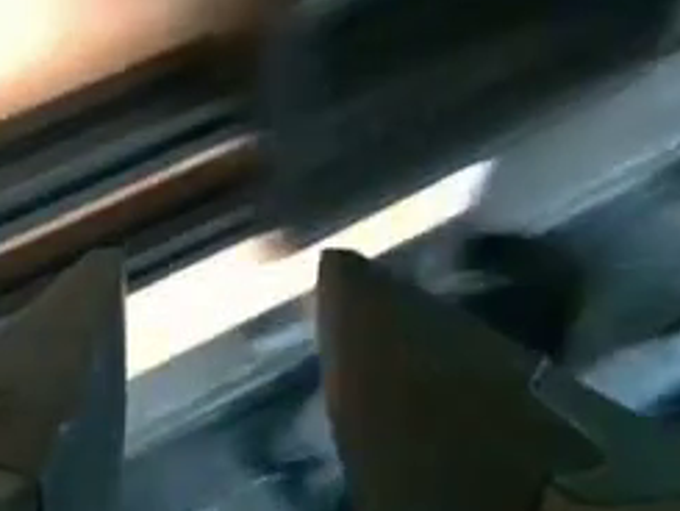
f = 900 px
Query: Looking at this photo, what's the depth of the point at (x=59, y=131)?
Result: It's roughly 0.211 m from the lens.
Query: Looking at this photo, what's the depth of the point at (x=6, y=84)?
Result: It's roughly 0.203 m from the lens.
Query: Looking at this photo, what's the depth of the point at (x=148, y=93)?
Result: It's roughly 0.220 m from the lens.
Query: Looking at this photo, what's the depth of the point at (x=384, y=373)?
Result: It's roughly 0.090 m from the lens.
